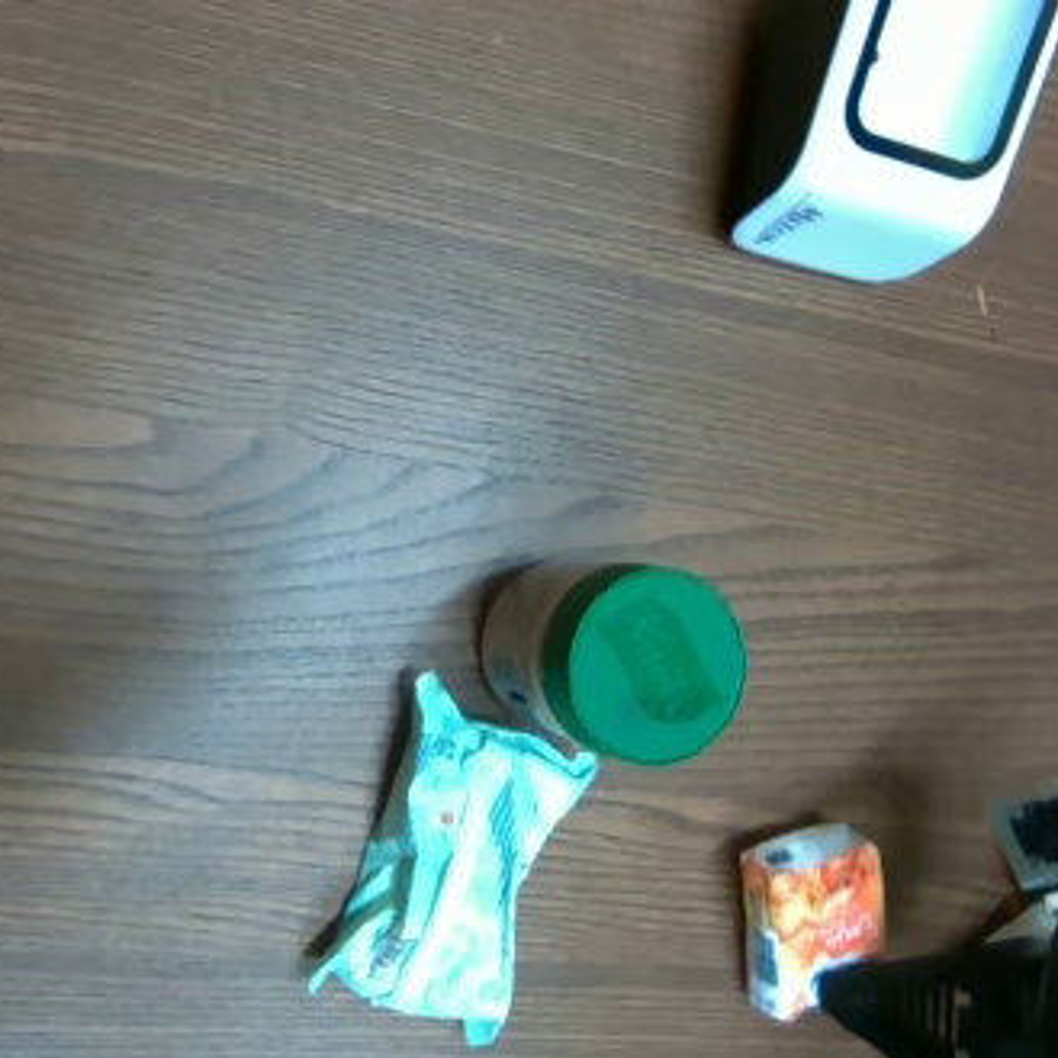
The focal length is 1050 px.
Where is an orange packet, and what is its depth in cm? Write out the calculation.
Pixel: (811, 869)
Endpoints: (747, 926), (882, 918)
Size in the image = √((882 - 747)² + (926 - 918)²) = 135 px
Actual size ≈ 5.9 cm
Depth = focal length × actual size / size in the image = 1050 × 5.9 / 135 = 45.9 cm
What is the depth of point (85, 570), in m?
0.370
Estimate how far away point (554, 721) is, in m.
0.347
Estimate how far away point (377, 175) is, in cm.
39.5
